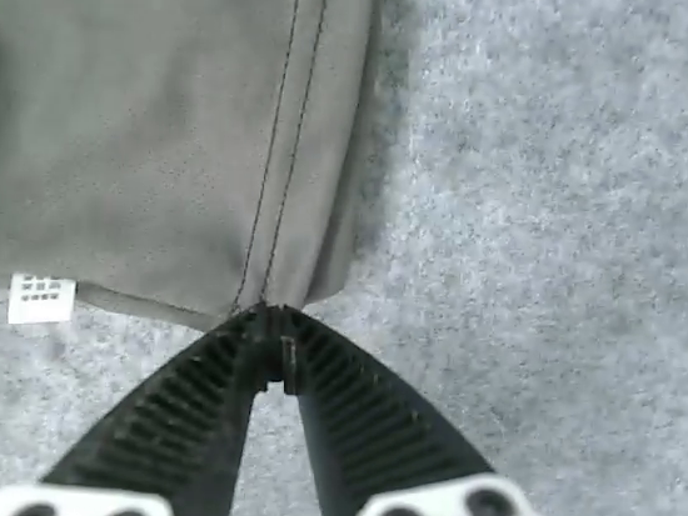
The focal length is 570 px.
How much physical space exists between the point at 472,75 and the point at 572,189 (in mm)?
48

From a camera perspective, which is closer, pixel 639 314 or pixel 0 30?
pixel 0 30

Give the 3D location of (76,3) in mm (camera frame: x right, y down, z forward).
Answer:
(-68, -65, 140)

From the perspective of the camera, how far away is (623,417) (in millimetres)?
214

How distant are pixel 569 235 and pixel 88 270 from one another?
0.149 meters

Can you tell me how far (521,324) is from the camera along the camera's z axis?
0.194 metres

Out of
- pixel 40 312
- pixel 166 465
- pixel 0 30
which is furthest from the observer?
pixel 40 312

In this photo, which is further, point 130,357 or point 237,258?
point 130,357

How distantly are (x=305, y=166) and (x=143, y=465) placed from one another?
9.2cm

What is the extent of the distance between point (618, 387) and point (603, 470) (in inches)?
1.54

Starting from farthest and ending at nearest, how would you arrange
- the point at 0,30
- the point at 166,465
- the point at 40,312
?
the point at 40,312, the point at 0,30, the point at 166,465

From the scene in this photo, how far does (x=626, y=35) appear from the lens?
16.2 cm

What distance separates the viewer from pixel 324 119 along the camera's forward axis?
0.150 metres

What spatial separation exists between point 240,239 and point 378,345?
62 millimetres

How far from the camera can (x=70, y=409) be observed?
0.670 feet

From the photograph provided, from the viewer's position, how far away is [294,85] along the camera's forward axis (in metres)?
0.148

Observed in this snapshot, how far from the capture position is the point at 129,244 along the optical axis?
0.164 metres

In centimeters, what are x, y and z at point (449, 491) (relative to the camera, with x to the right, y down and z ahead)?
(1.5, 3.2, 8.0)

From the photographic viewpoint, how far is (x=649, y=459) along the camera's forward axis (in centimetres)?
22.4

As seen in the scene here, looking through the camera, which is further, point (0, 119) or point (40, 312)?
point (40, 312)

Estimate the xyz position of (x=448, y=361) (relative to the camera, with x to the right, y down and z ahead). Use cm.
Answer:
(3.6, 3.5, 19.7)

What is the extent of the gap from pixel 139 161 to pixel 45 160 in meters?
0.026

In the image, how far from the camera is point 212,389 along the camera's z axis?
0.100 meters
